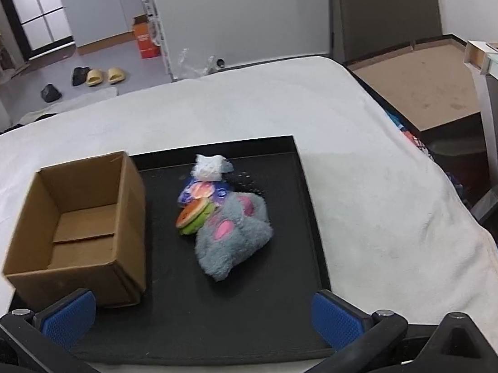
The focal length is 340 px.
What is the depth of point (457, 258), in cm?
33.9
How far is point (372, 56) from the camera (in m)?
0.734
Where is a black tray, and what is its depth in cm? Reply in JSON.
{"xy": [283, 300], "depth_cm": 37.4}
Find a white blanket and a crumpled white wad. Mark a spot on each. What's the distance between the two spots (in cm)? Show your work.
White blanket: pixel (396, 165), depth ≈ 47.0 cm
Crumpled white wad: pixel (211, 165), depth ≈ 48.9 cm
Difference across the image ≈ 29.5 cm
Depth difference = 48.9 - 47.0 = 1.9 cm
Distance = √(difference across the image² + depth difference²) = √(29.5² + 1.9²) = 29.6 cm
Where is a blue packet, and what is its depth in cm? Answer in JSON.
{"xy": [200, 191], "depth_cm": 48.9}
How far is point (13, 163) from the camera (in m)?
0.723
